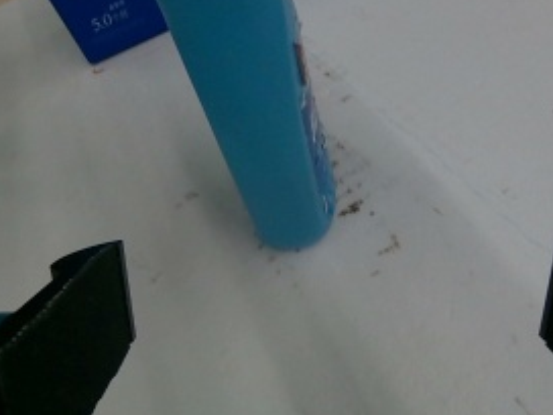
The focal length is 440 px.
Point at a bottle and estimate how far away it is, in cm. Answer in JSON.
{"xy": [232, 21], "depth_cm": 14.1}
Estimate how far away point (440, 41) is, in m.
0.33
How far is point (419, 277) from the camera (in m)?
0.22
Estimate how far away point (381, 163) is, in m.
0.27
